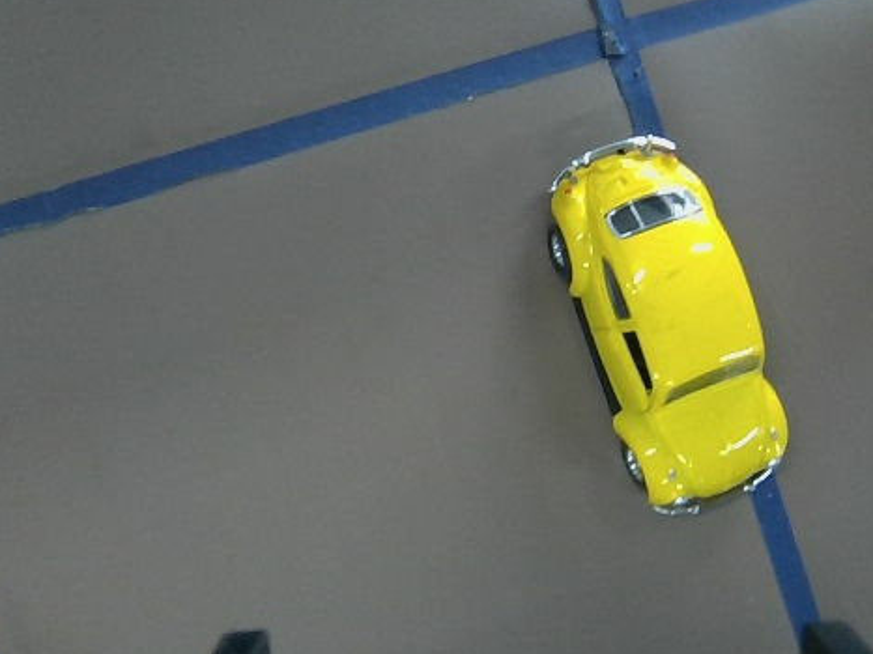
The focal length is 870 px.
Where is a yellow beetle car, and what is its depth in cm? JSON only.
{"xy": [642, 249], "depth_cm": 23.7}
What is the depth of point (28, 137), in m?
0.250
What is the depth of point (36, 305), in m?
0.249
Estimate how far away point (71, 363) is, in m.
0.251
